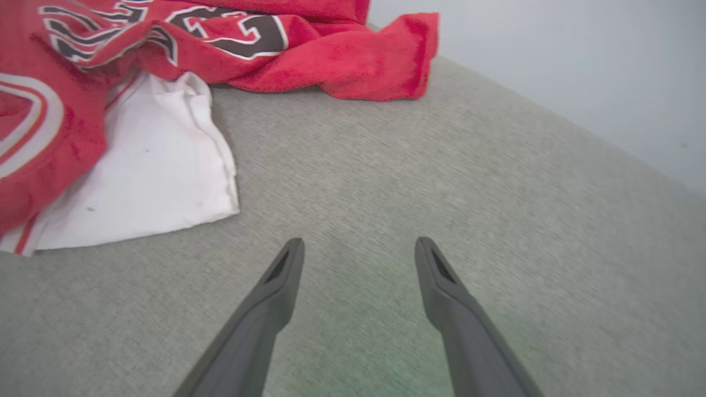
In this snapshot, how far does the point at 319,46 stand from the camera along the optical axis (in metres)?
0.201

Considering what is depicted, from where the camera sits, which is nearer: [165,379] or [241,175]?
[165,379]

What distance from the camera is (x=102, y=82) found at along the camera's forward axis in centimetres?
18.8

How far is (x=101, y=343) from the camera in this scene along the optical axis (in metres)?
0.137

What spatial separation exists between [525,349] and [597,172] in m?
0.163

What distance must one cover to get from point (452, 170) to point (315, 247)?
0.111 meters

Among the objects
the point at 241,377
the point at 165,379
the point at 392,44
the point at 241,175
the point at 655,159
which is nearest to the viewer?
the point at 241,377

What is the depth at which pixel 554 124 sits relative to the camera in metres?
0.234

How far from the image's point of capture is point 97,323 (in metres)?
0.140

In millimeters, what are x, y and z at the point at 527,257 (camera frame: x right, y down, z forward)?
(111, 38, 170)

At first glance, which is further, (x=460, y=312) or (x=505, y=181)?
(x=505, y=181)

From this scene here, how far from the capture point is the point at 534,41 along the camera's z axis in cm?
34.7

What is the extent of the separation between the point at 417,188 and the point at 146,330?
0.176 metres

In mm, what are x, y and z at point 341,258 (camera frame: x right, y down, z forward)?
(-6, 36, 158)

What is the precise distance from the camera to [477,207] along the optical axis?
18.2 cm

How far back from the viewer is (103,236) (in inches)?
6.13

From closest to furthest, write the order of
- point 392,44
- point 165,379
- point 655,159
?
1. point 165,379
2. point 392,44
3. point 655,159

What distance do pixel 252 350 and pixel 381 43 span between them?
213 millimetres

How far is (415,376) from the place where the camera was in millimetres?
138

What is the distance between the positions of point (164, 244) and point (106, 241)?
0.116 ft

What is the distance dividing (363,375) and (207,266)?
10.2cm

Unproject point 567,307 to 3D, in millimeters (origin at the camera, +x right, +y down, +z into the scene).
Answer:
(130, 67, 159)

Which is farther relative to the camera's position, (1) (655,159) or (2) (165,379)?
(1) (655,159)
